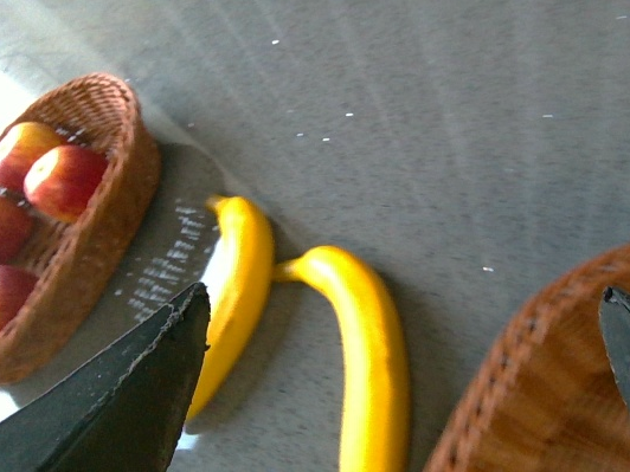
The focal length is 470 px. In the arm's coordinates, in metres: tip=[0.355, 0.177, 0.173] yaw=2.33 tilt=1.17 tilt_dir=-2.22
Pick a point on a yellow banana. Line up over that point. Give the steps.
Yellow banana: pixel (378, 403)
Spot straight below the gripper: (486, 415)
Error right in the picture ≈ -0.058 m
Error up in the picture ≈ 0.013 m
Picture right, in the arm's axes = (cos(yaw), sin(yaw)) = (cos(2.33), sin(2.33)) = (-0.688, 0.725)
Picture up, in the arm's axes = (-sin(yaw), cos(yaw)) = (-0.725, -0.688)
Move = error right × picture right + error up × picture up = -0.058 × (-0.688, 0.725) + 0.013 × (-0.725, -0.688) = (0.030, -0.051) m
Target = tip + move = (0.355, 0.177) + (0.030, -0.051) = (0.385, 0.126) m
Length of the move = √(0.030² + (-0.051)²) = 0.059 m
Lined up before moving (within 0.02 m)? 0.059 ≥ 0.02, so no
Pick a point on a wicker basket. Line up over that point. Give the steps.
Wicker basket: pixel (72, 258)
Spot straight below the gripper: (486, 415)
Error right in the picture ≈ -0.286 m
Error up in the picture ≈ 0.117 m
Picture right, in the arm's axes = (cos(yaw), sin(yaw)) = (cos(2.33), sin(2.33)) = (-0.688, 0.725)
Picture up, in the arm's axes = (-sin(yaw), cos(yaw)) = (-0.725, -0.688)
Move = error right × picture right + error up × picture up = -0.286 × (-0.688, 0.725) + 0.117 × (-0.725, -0.688) = (0.112, -0.288) m
Target = tip + move = (0.355, 0.177) + (0.112, -0.288) = (0.467, -0.111) m
Length of the move = √(0.112² + (-0.288)²) = 0.309 m
Lined up before moving (within 0.02 m)? 0.309 ≥ 0.02, so no
